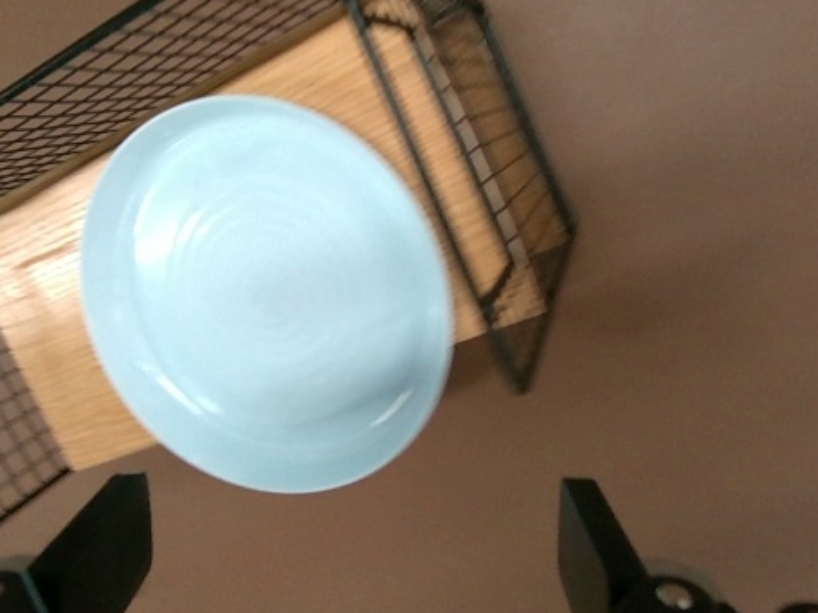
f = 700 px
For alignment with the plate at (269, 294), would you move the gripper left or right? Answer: Pretty sure it's left.
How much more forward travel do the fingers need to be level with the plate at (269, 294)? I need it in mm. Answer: Around 154 millimetres to go.
